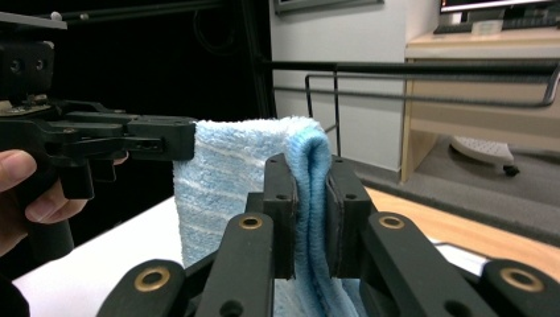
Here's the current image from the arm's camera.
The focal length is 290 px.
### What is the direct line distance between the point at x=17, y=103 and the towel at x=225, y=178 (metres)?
About 0.145 m, straight-line.

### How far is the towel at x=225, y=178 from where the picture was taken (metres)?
That's 0.173 m.

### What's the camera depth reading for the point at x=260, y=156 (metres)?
Depth: 0.150 m.

